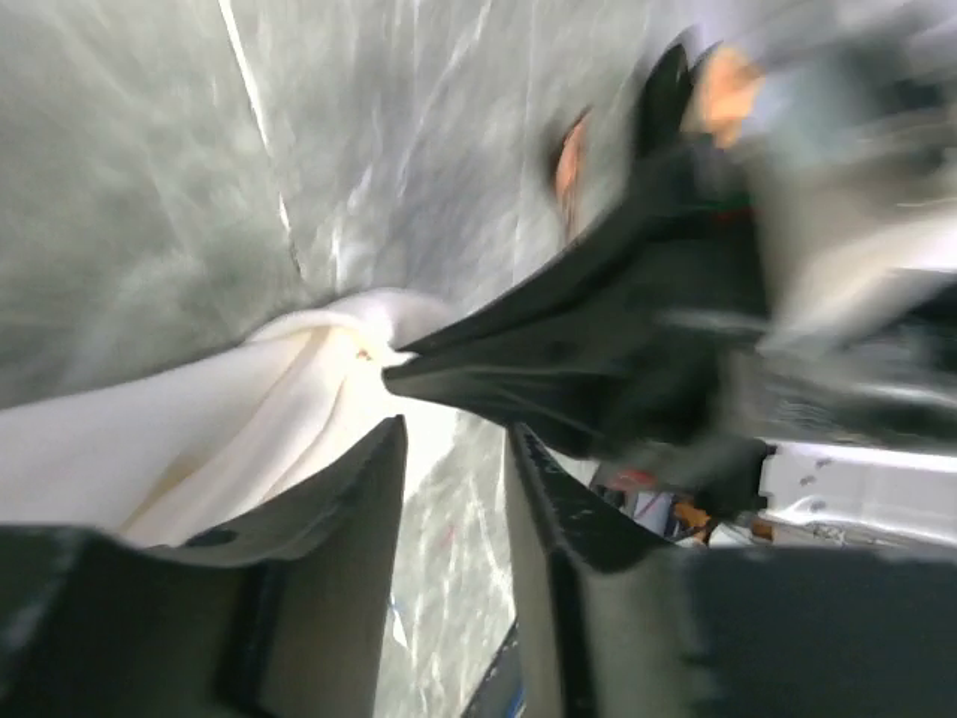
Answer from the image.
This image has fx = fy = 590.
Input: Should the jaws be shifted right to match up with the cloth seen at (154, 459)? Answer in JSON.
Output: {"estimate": false}
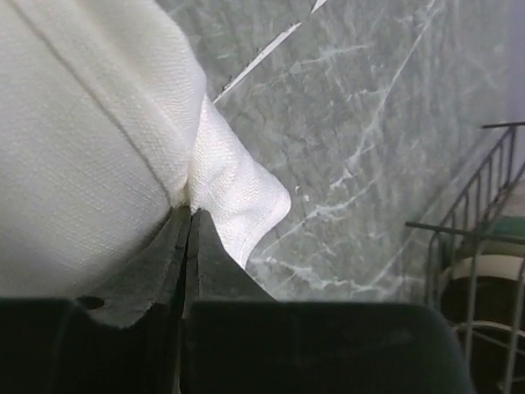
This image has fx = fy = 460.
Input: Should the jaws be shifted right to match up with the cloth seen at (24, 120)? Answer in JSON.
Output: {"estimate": false}
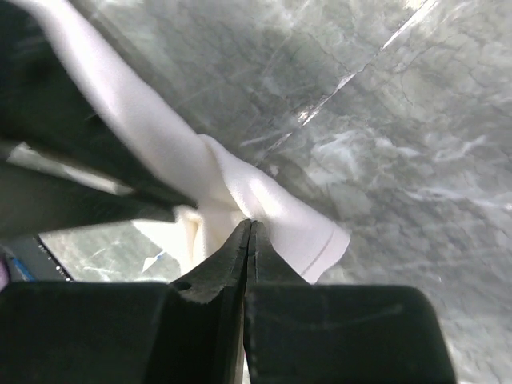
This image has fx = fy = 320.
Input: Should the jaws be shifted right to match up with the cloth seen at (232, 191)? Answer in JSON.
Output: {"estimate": false}
